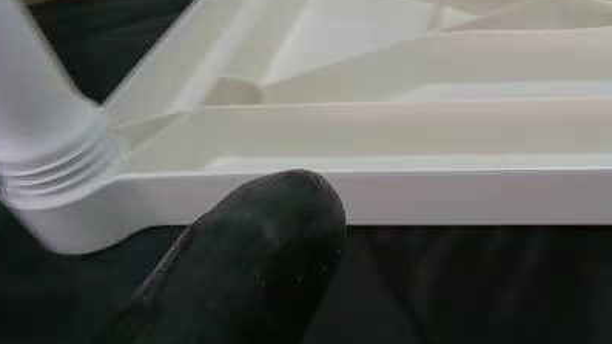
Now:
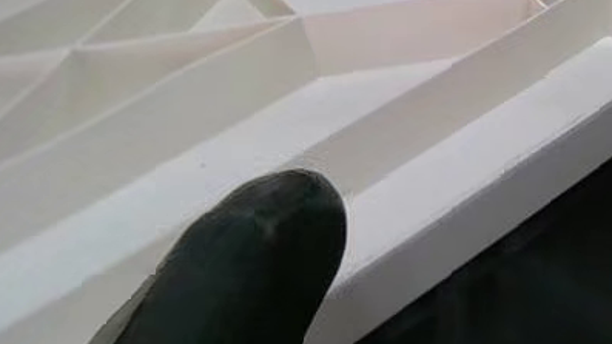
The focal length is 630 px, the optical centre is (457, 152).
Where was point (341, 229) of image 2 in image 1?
on the gripper
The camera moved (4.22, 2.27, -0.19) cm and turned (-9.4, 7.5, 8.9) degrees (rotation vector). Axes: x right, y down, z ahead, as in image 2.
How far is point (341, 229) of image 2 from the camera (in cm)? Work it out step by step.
Same point in image 1: it moves with the camera, so can't triangulate
Depth by eye ≈ 9.8 cm
